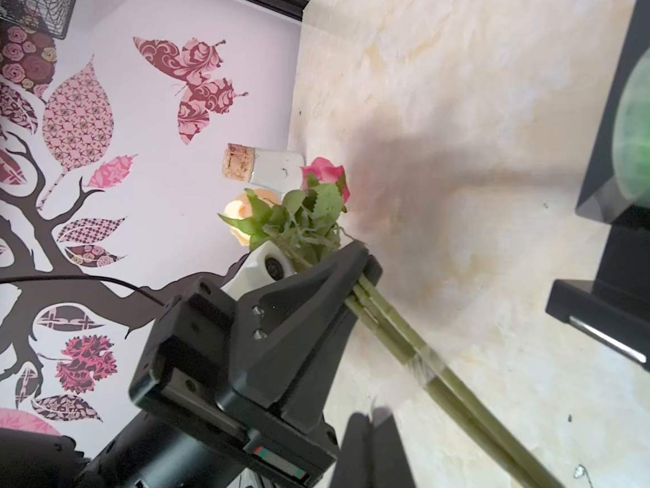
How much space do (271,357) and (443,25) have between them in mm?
274

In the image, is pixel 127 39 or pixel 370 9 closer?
pixel 370 9

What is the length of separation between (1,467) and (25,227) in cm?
56.3

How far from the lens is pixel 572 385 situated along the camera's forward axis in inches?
6.90

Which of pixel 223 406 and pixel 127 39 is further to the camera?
pixel 127 39

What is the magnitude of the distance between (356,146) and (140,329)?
0.491 meters

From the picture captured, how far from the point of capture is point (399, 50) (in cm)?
35.6

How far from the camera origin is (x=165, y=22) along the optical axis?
2.172ft

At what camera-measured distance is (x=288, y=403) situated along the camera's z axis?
175 mm

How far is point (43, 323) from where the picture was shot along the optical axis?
64.2 centimetres

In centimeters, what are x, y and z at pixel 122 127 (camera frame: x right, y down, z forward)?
(-32.4, -17.9, 65.6)

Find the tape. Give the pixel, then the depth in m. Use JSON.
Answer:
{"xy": [648, 126], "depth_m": 0.090}

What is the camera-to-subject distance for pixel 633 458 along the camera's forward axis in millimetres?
149

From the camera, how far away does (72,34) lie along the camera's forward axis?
62.0cm

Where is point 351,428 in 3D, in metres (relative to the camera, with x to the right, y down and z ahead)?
(0.007, 0.039, 0.089)

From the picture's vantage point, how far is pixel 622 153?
0.097 metres

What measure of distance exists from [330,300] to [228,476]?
88 mm

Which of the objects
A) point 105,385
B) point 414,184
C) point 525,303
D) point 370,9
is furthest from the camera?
point 105,385
